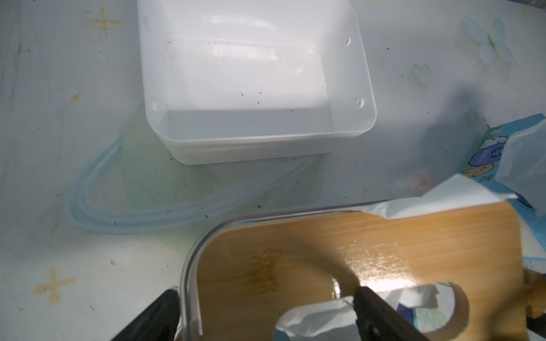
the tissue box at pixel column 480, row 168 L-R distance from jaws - 0.270 m to the right
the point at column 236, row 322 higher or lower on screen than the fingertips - lower
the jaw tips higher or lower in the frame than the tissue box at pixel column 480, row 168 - lower
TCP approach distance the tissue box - 0.161 m
